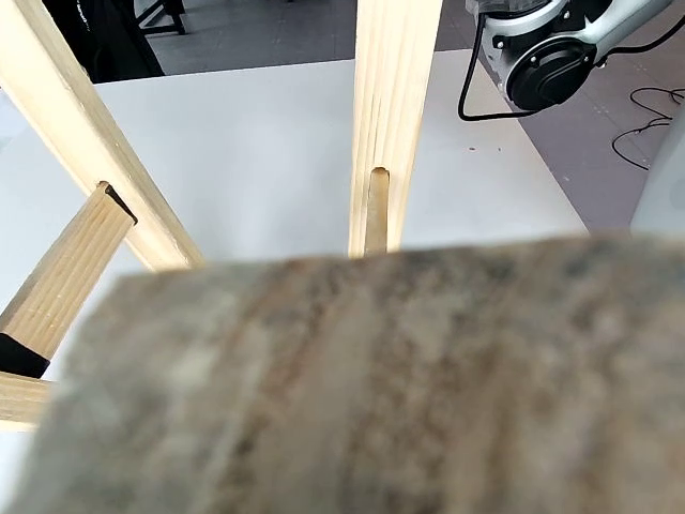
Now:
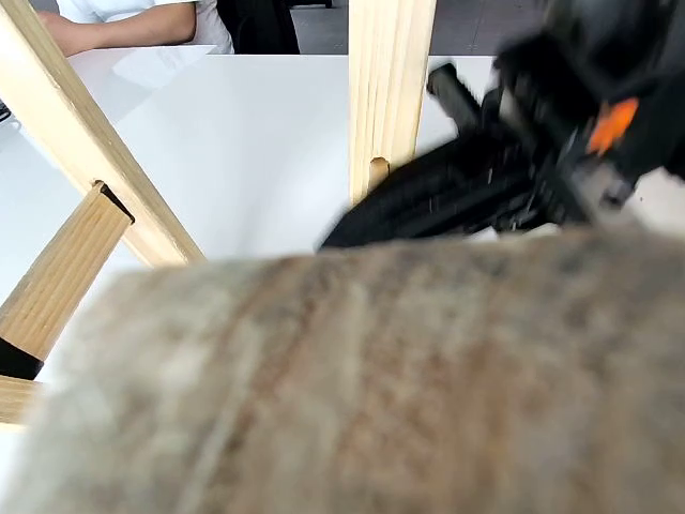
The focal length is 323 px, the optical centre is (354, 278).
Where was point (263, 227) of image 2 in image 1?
[199, 234]
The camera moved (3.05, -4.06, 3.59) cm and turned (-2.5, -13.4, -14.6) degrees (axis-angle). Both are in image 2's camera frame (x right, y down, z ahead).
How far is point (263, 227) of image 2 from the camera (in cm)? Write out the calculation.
In image 1: (199, 234)
Lens distortion: small
Without the rotation = (199, 234) rotated by (2.5, 13.4, 14.6) degrees = (299, 197)
Parallax in x = 299 - 263 = 36 px
Pixels from centre = 299 - 354 = -55 px
Depth = (focal length · move right - pixels from centre · move ahead) / parallax = (323 · 3.05 - (-55) · 3.59) / 36 = (985.15 - (-197.45)) / 36 = 1182.6 / 36 = 32.8 cm
